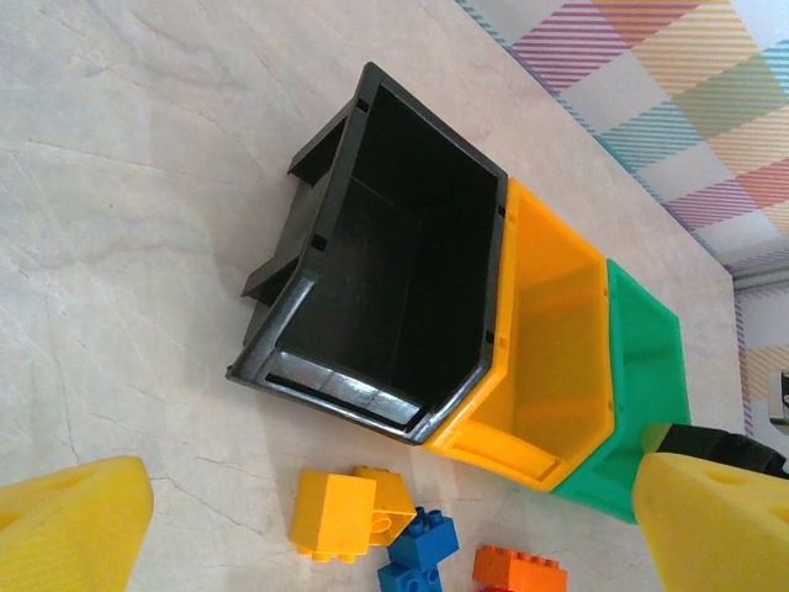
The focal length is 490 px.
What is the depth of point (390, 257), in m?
0.345
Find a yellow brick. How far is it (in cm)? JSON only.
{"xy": [335, 512], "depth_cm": 25.0}
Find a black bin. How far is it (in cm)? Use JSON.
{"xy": [395, 271], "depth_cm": 34.5}
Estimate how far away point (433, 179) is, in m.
0.317
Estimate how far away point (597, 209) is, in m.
0.553
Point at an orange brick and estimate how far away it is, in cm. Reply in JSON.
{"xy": [518, 570], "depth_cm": 32.0}
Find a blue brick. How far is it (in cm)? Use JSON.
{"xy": [419, 542], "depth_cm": 27.7}
